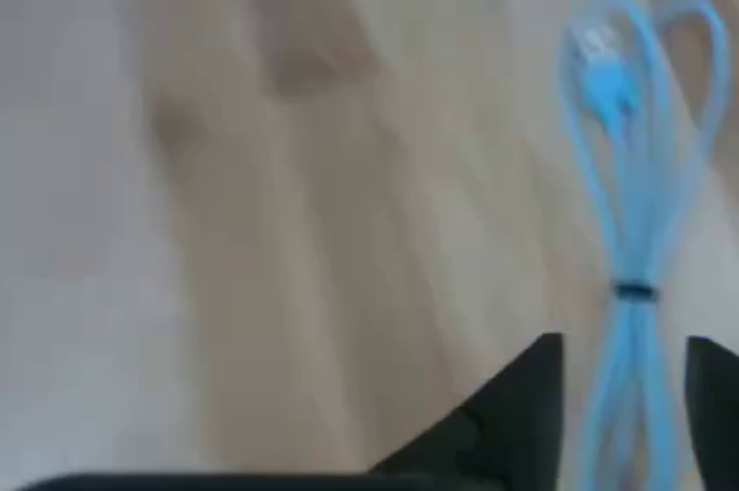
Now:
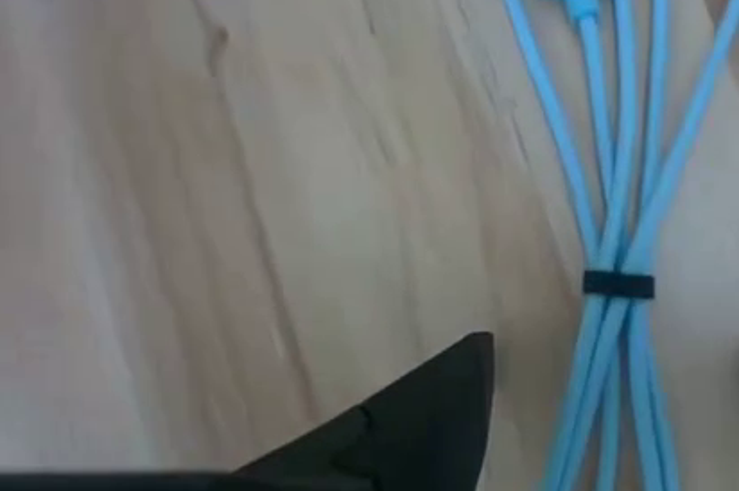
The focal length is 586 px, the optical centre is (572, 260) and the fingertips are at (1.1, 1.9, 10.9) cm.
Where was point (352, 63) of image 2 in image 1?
[469, 154]
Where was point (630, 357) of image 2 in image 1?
[641, 345]
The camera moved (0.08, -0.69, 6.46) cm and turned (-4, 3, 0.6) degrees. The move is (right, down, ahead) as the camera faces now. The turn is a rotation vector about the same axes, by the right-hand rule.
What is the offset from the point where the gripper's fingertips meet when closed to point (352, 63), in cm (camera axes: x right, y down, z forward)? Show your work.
In image 1: (469, 154)
Lens distortion: small
Corrected for the turn = (469, 154) rotated by (4, -3, -0.6) degrees = (434, 111)
Shift in x = 434 − 352 = 82 px
Pixels from centre = 434 − 572 = -138 px
Depth = (focal length × move right − pixels from centre × move ahead) ÷ shift = (586 × 0.08 − (-138) × 6.46) ÷ 82 = (46.88 − (-891.48)) ÷ 82 = 938.36 ÷ 82 = 11.4 cm
Right of the camera = (x − centre x) × depth ÷ focal length = (352 − 572) × 11.4 ÷ 586 = -4.3 cm
Down from the camera = (y − centre y) × depth ÷ focal length = (63 − 260) × 11.4 ÷ 586 = -3.8 cm
Offset = (right, down, depth) − fingertips = (-4.3, -3.8, 11.4) − (1.1, 1.9, 10.9) = (-5.4, -5.7, 0.5) cm
Would the fingertips close on that exact spot? no
